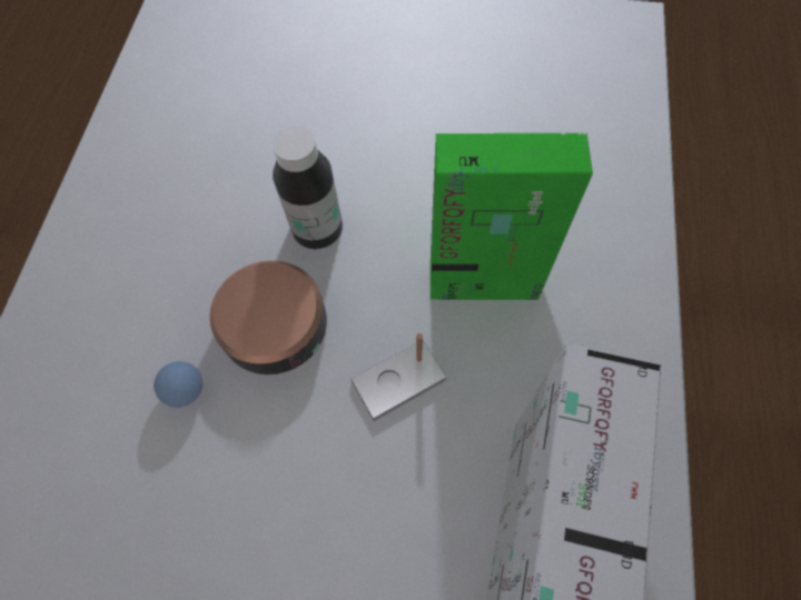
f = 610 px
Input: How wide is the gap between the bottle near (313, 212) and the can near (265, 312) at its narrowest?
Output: Around 32 millimetres.
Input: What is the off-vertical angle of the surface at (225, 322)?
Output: Around 90°.
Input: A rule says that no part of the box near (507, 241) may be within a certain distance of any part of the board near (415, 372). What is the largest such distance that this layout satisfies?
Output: Around 37 millimetres.
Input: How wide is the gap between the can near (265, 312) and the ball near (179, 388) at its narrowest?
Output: Around 23 millimetres.
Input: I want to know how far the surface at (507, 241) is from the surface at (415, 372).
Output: Around 123 millimetres.
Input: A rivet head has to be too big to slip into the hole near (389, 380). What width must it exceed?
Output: Around 18 millimetres.
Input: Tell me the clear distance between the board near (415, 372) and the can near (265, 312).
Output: Around 36 millimetres.
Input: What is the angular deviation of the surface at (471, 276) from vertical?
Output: Around 0°.
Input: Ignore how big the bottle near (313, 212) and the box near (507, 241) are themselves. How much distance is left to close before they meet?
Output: Around 82 millimetres.
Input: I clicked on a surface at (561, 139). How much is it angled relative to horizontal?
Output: Around 1°.
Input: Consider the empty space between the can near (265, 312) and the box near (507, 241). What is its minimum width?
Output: Around 84 millimetres.
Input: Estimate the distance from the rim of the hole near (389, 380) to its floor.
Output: Around 6 millimetres.
